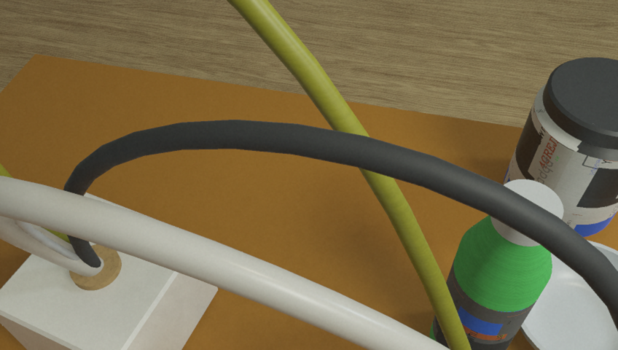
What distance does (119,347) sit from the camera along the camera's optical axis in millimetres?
302

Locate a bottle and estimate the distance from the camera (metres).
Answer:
(498, 275), 0.275 metres

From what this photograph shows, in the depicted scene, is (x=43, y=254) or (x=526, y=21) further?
(x=526, y=21)

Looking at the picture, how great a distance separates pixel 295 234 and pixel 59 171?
0.22m

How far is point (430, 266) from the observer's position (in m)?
0.22

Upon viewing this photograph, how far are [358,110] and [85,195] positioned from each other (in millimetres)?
260

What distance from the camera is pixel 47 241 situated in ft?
0.89

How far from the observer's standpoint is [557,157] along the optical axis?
372 millimetres

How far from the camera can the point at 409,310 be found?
1.280ft

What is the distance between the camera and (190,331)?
378 mm

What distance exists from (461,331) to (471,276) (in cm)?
5.3

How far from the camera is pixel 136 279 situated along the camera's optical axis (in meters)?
0.33

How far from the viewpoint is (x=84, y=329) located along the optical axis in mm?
309

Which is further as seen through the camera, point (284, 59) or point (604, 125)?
point (604, 125)

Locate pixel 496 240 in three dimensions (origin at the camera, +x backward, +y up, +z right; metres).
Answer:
(-0.269, -0.032, 0.091)

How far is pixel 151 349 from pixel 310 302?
18.6 centimetres

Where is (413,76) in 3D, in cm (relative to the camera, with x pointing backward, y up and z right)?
(-149.7, 26.5, 28.2)

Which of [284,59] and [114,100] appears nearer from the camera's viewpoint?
[284,59]
